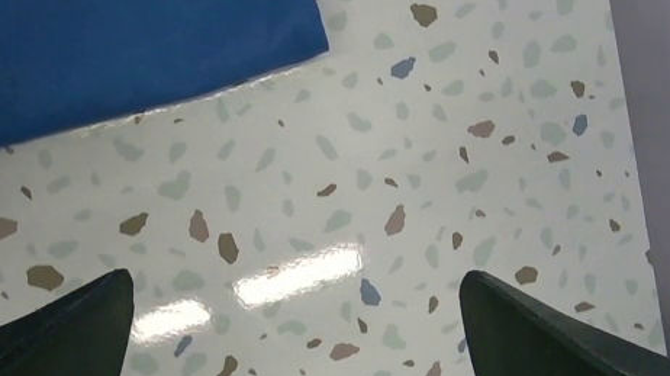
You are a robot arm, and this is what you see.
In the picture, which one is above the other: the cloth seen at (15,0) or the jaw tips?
the cloth seen at (15,0)
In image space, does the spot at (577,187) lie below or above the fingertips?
above
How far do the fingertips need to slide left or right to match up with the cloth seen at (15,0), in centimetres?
left by 16.0
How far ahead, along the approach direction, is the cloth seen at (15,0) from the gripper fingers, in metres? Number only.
0.214
